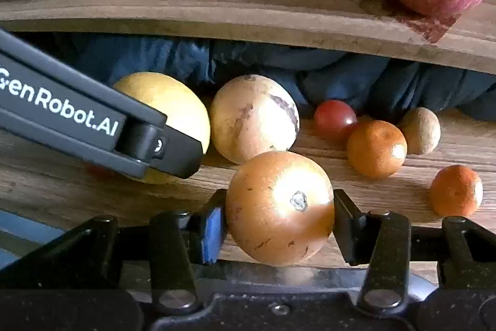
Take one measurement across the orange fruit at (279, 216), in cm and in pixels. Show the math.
Physical size ≈ 4.4 cm
Endpoints: (279, 151), (279, 266)
Size in pixels = 266 - 151 = 115 px
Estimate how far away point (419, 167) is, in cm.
19.3
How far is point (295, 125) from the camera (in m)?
0.182
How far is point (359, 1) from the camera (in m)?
0.183
